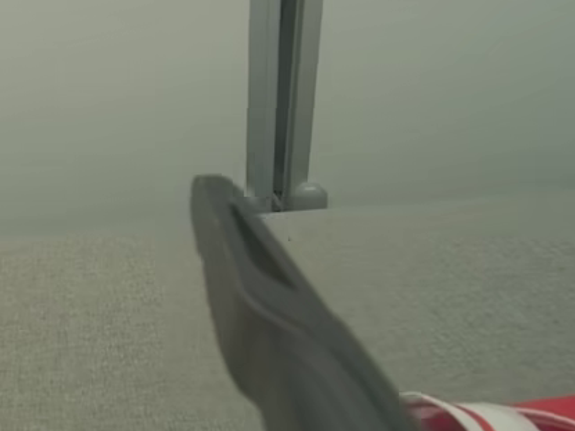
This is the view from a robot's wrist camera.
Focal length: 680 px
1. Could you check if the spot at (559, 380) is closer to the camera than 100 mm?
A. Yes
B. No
B
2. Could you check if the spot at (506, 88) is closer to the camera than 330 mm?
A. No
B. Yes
A
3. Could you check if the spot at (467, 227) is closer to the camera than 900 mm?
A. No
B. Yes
B
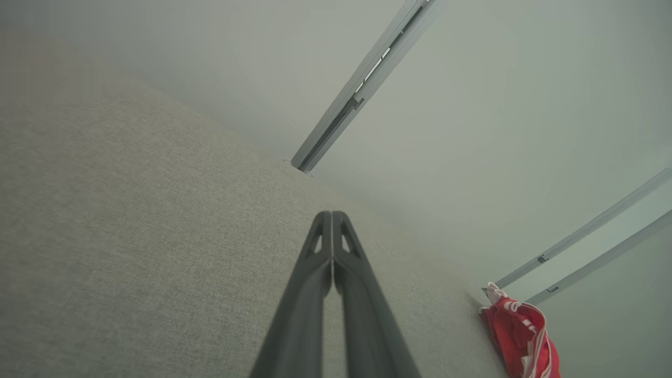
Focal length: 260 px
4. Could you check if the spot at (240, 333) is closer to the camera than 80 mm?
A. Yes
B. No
B
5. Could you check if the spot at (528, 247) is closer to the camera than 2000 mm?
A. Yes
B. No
A
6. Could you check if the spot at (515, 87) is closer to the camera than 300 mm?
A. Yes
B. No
B
